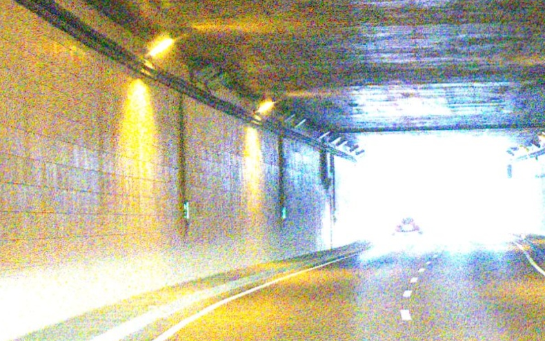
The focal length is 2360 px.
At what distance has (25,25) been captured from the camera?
990 inches

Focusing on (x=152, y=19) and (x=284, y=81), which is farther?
(x=284, y=81)

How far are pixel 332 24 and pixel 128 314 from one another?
36.9 feet

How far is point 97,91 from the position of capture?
31519 mm

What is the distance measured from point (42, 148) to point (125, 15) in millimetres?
9135

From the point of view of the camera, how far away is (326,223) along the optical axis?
7947 centimetres

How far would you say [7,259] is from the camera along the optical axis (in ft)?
75.8

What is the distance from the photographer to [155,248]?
3789 cm

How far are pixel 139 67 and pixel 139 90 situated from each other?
360 millimetres

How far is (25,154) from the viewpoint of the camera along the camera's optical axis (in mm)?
24818

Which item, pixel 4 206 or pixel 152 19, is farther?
pixel 152 19

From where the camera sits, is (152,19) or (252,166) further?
(252,166)

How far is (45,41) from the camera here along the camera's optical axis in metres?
26.5

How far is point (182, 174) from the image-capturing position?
42.3 m

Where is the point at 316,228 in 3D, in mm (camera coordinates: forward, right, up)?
(76031, 1436, -1831)

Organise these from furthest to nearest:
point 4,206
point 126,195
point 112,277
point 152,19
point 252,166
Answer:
point 252,166 → point 152,19 → point 126,195 → point 112,277 → point 4,206

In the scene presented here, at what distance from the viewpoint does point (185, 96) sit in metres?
43.3

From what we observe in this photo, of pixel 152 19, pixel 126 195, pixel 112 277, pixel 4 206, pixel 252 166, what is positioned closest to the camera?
pixel 4 206

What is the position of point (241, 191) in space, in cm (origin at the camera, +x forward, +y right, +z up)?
(5365, -71, -48)

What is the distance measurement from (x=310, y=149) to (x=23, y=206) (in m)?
49.9

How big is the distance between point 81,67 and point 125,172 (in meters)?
4.91

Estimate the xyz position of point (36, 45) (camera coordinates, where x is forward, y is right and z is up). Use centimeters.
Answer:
(2572, -256, 134)

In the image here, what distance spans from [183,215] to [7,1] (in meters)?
19.0
